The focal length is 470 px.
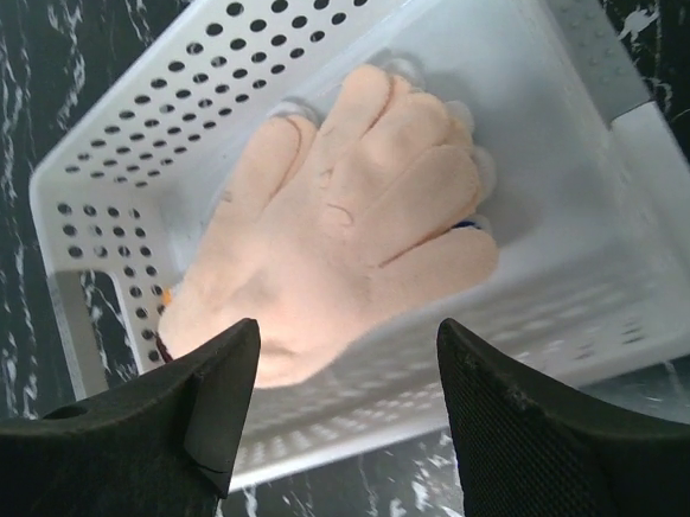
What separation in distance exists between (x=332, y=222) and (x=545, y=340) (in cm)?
11.5

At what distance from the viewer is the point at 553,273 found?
211 mm

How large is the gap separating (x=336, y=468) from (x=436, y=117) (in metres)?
0.202

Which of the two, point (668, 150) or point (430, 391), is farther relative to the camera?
point (430, 391)

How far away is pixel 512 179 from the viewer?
221 mm

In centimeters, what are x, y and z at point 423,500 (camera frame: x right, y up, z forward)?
(4.2, -12.9, 24.1)

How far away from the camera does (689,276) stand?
11.9 centimetres

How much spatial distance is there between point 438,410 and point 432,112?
0.426 feet

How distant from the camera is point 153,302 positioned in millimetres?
312

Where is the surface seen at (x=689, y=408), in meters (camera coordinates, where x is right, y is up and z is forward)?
(0.140, -0.061, 0.182)

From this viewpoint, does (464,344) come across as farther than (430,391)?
No

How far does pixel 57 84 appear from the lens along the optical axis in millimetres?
435

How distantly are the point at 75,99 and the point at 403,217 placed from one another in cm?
36.1

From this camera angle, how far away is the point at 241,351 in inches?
4.87

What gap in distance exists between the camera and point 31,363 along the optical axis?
45.1 cm

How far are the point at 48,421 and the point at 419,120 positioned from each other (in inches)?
7.33

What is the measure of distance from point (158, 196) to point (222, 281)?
0.401 feet

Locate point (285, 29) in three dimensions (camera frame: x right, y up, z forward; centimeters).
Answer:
(-3.1, 11.9, 24.4)

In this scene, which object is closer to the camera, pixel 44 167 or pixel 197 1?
pixel 197 1

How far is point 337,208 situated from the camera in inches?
8.92

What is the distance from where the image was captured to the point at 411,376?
246 mm

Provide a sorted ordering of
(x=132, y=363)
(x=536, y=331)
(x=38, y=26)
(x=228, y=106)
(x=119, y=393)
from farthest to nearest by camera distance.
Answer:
(x=38, y=26), (x=132, y=363), (x=228, y=106), (x=536, y=331), (x=119, y=393)

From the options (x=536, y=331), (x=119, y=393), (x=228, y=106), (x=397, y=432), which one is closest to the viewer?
(x=119, y=393)
